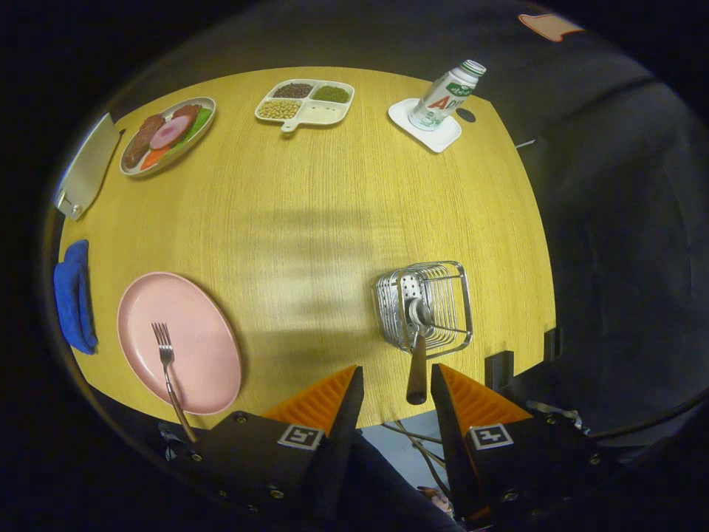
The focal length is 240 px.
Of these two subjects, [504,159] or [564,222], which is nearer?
[504,159]

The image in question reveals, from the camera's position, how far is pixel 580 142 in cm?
38.6

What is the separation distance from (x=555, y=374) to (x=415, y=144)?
1.10 meters

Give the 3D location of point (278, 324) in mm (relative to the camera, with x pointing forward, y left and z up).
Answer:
(288, 98, -81)

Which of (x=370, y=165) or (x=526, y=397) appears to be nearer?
(x=370, y=165)

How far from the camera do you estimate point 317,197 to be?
0.33 meters

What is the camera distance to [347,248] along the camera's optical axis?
1.063ft

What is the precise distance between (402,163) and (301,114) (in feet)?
0.68

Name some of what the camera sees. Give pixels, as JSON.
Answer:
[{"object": "brown wooden handle", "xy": [416, 354]}, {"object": "square wire cutlery holder", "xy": [459, 304]}, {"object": "round pink plate", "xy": [199, 346]}]

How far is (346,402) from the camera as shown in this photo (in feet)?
0.33

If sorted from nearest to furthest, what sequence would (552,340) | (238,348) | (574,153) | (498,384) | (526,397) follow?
(238,348) < (498,384) < (552,340) < (574,153) < (526,397)

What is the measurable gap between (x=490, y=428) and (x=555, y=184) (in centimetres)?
83.3

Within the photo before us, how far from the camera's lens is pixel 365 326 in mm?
311

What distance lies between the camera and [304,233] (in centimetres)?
31.5

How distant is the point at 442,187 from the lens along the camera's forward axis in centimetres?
38.0

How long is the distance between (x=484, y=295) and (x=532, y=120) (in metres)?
0.73

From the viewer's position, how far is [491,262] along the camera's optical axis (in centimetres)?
37.8

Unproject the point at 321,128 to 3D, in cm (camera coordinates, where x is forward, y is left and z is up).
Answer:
(35.2, 6.9, 26.7)
